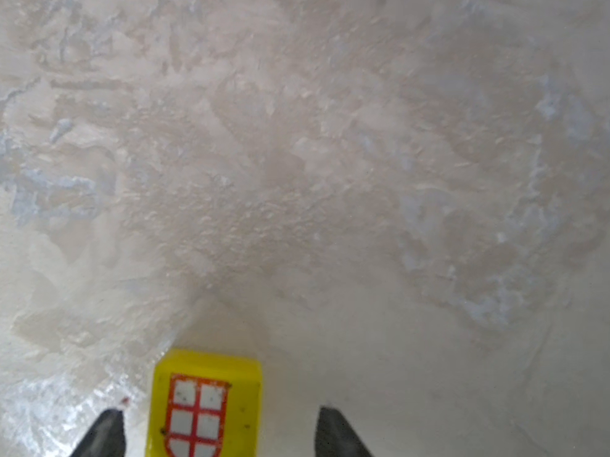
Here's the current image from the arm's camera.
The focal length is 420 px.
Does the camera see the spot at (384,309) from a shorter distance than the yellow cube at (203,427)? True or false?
false

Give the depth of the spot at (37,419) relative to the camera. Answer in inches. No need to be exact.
approximately 5in

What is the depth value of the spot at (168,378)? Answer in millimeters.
approximately 108mm

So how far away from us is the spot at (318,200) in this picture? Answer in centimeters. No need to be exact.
approximately 13cm

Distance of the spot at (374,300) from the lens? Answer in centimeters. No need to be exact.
approximately 14cm

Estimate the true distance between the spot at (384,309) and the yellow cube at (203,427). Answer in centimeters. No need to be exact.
approximately 6cm

